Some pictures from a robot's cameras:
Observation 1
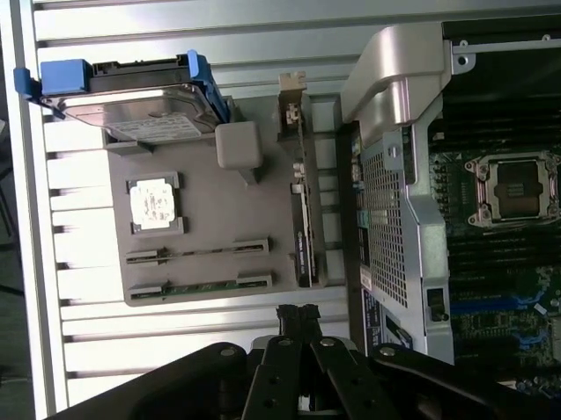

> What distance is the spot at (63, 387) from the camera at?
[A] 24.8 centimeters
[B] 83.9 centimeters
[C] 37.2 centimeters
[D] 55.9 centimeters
C
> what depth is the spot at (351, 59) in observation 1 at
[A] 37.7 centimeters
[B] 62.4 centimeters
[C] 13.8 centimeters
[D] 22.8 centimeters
A
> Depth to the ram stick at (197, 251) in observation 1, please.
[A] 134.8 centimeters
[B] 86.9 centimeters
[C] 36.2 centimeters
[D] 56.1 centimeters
C
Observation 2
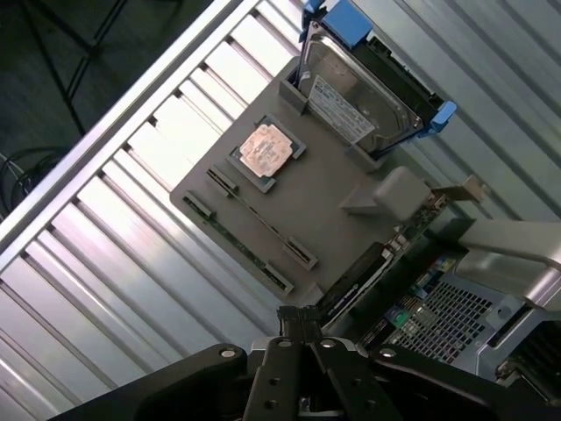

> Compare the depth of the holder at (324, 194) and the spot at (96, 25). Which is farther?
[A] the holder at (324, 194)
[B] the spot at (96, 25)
B
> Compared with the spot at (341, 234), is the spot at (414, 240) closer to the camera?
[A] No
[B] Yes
B
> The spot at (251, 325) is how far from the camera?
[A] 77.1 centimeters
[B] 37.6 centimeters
B
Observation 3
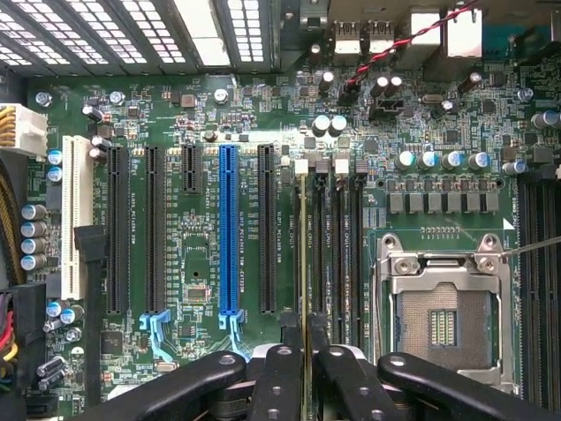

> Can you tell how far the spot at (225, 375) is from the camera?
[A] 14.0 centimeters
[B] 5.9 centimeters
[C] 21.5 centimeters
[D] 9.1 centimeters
D
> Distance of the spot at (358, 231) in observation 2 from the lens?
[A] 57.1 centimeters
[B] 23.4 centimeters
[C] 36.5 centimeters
C
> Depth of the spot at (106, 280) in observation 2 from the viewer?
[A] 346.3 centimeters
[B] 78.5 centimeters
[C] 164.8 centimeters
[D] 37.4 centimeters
D
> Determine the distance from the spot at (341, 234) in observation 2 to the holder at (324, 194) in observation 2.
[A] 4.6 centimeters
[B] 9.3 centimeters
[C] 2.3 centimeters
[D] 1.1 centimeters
A
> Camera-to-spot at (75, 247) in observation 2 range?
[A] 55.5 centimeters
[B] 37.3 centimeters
B
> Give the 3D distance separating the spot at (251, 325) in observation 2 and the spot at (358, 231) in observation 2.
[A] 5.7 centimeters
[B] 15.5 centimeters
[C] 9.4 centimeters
B
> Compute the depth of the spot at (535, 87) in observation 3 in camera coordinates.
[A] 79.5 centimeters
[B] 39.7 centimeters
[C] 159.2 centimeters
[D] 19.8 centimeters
D
